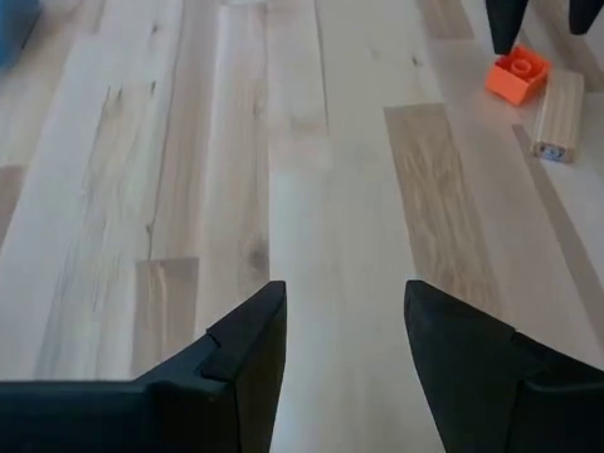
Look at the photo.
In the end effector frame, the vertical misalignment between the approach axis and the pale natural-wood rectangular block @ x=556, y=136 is 1 in up.
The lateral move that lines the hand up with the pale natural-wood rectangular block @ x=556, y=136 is 6 in to the right.
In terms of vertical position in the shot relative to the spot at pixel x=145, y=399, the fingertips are further up.
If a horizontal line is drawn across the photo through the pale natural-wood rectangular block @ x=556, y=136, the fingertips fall below it.
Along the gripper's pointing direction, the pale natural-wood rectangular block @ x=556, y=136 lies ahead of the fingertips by 7 in.
